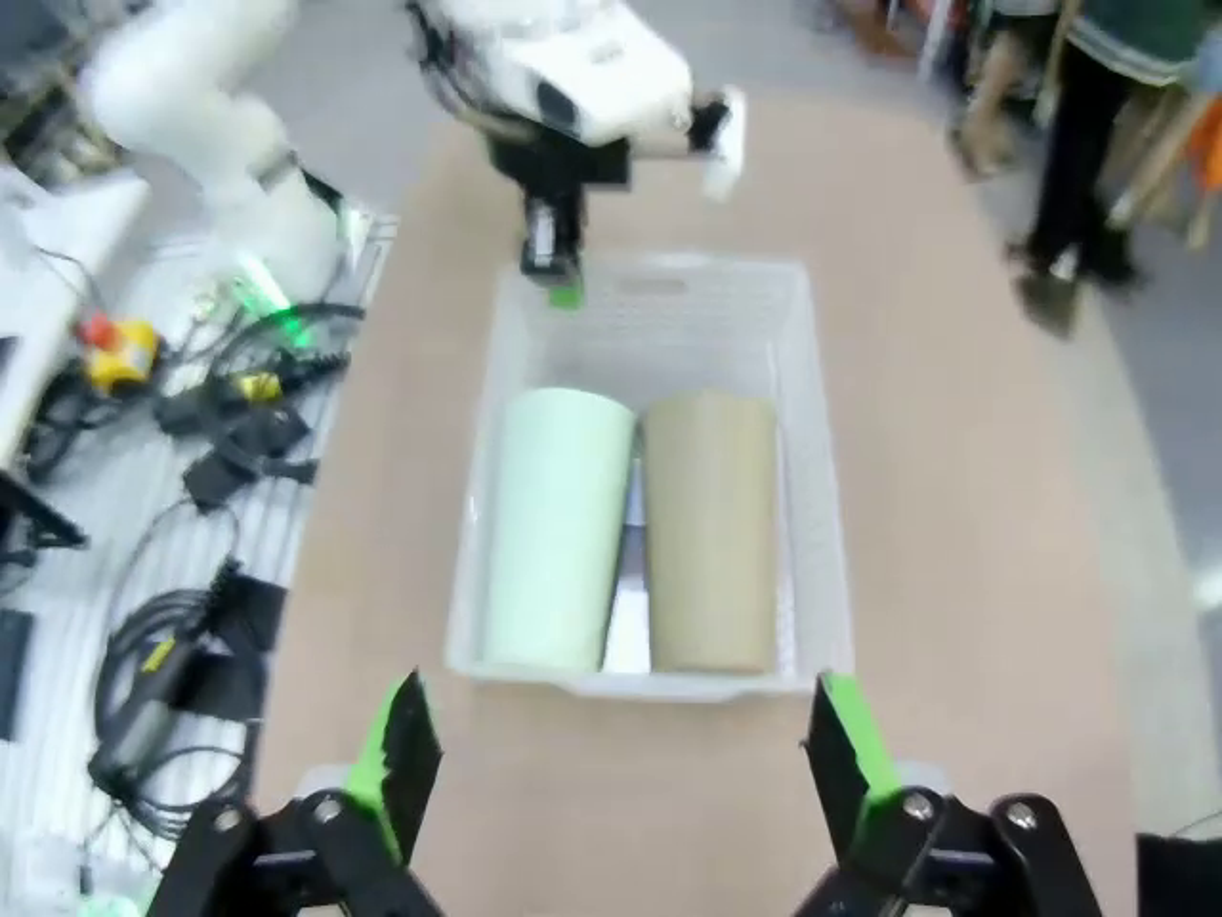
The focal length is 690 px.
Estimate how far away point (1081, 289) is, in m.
1.729
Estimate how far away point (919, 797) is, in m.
0.086
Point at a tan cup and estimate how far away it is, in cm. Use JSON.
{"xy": [711, 440], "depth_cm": 37.8}
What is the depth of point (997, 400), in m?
0.504
